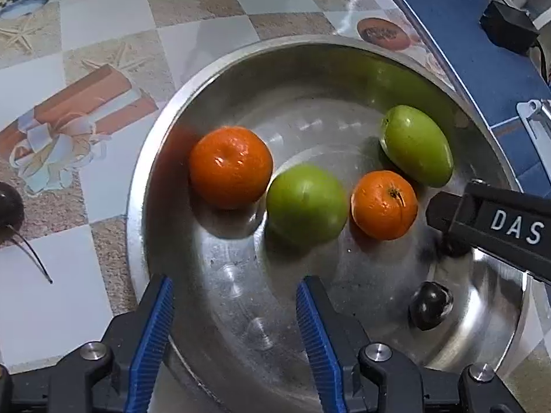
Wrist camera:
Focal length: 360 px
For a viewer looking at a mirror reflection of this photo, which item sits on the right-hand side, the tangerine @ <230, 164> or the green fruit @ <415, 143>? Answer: the tangerine
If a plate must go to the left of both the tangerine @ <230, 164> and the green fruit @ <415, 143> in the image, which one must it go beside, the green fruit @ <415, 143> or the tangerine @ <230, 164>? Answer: the tangerine
